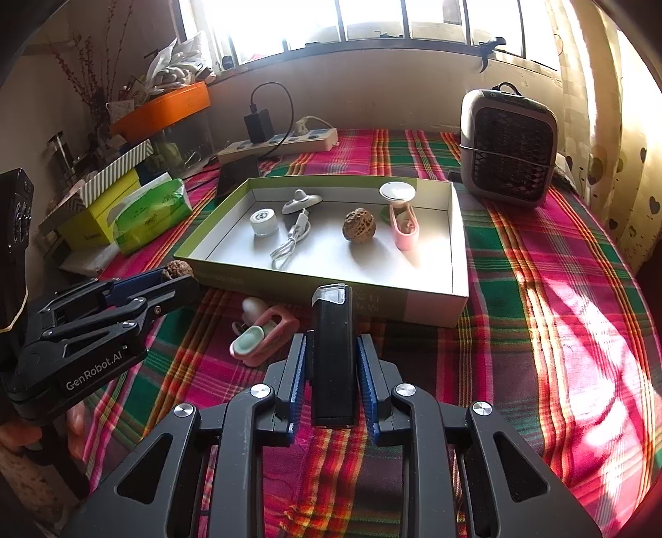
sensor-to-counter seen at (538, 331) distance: 14.0 centimetres
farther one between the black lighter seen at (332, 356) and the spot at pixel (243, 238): The spot at pixel (243, 238)
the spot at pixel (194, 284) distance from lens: 15.2 centimetres
